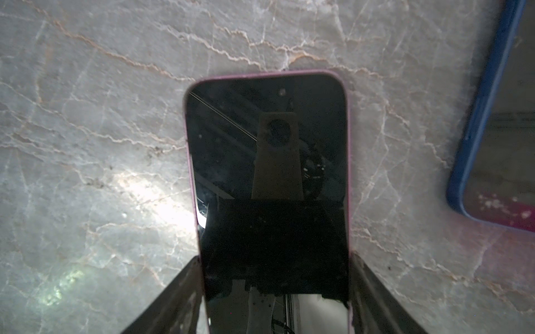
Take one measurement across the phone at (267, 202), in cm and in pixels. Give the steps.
Actual size: about 7.1 cm
Edges: (194, 203), (347, 202)
Size in the image = sqrt((347 - 194)^2 + (203 - 202)^2) = 153 px
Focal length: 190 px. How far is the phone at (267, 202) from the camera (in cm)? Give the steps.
Depth = focal length * actual size / size in the image = 190 * 7.1 / 153 = 8.8 cm
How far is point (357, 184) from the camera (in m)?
0.094
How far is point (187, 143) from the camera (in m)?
0.092
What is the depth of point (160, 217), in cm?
9.5
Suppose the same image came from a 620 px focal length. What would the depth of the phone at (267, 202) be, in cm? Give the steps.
Depth = focal length * actual size / size in the image = 620 * 7.1 / 153 = 28.8 cm
